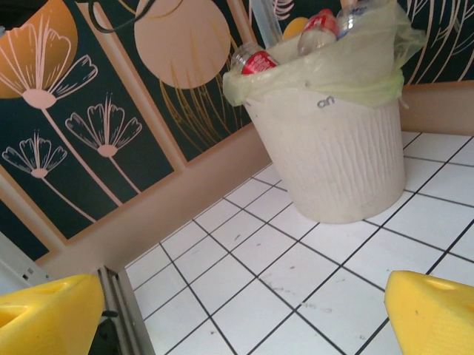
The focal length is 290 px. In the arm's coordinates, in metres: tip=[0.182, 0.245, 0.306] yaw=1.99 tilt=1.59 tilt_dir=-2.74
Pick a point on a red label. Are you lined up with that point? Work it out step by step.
Red label: at (261, 62)
Spot straight below the gripper: below the picture
Offset right in the picture ≈ 0.051 m
Offset up in the picture ≈ 0.432 m
Picture right, in the arm's axes = (cos(yaw), sin(yaw)) = (cos(1.99), sin(1.99)) = (-0.407, 0.913)
Picture up, in the arm's axes = (-sin(yaw), cos(yaw)) = (-0.913, -0.407)
Move = offset right × picture right + offset up × picture up = 0.051 × (-0.407, 0.913) + 0.432 × (-0.913, -0.407) = (-0.415, -0.129) m
New position = tip + move = (0.182, 0.245) + (-0.415, -0.129) = (-0.233, 0.116) m
Distance to move = √((-0.415)² + (-0.129)²) = 0.435 m
Lined up (within 0.02 m)? 0.435 ≥ 0.02, so no
